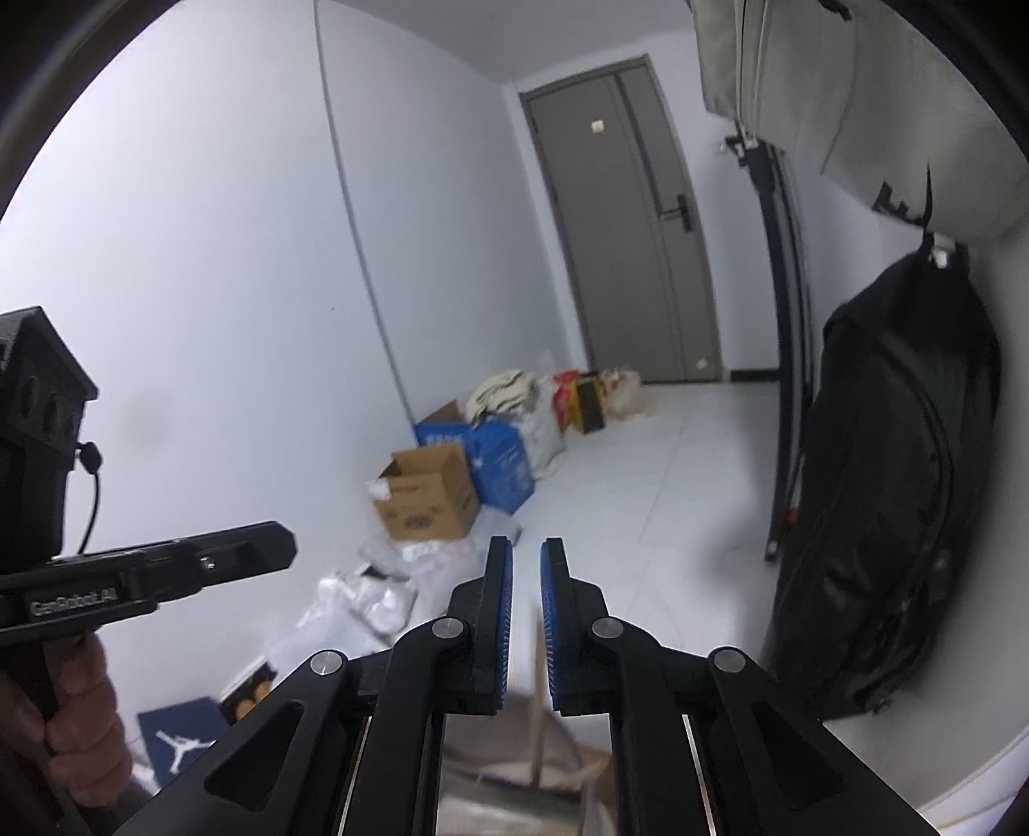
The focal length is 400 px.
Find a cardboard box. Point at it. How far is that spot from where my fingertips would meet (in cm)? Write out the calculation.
Where the fingertips would meet: pixel (528, 555), depth ≈ 12.9 cm
Cardboard box: pixel (423, 498), depth ≈ 107.3 cm
Forward = object depth - fingertip depth = 107.3 - 12.9 = 94.4 cm
Right of the fingertips ≈ -28.3 cm
Down from the fingertips ≈ 10.7 cm
Straight-line distance = sqrt(forward^2 + right^2 + down^2) = sqrt(94.4^2 + (-28.3)^2 + 10.7^2) = 99.1 cm
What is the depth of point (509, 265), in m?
1.884
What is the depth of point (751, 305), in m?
1.836
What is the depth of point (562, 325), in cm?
239.3
